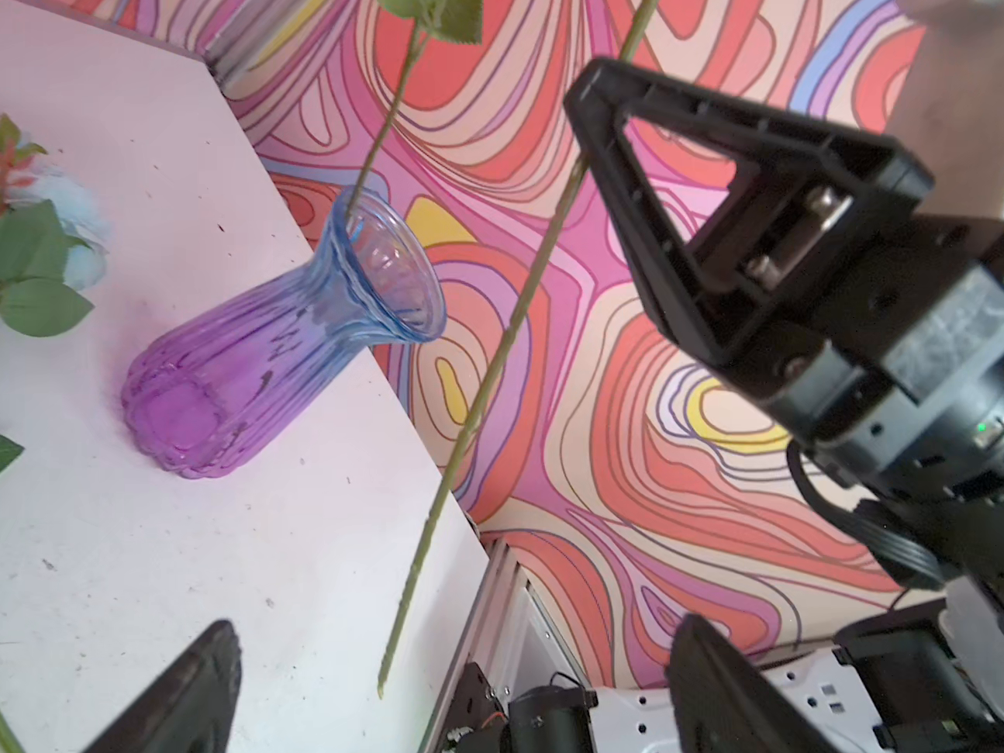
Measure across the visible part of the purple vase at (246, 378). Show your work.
Actual span ≈ 22.7 cm
Endpoints: (151, 455), (417, 242)
Apparent span = √((417 - 151)² + (455 - 242)²) = 341 px
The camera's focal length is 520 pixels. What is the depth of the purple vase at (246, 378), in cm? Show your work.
Depth = focal length × actual span / apparent span = 520 × 22.7 / 341 = 34.6 cm
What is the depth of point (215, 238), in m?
0.530
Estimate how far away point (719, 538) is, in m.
0.656
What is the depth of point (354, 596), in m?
0.469
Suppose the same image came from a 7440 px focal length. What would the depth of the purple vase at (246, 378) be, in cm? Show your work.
Depth = focal length × actual span / apparent span = 7440 × 22.7 / 341 = 495.3 cm
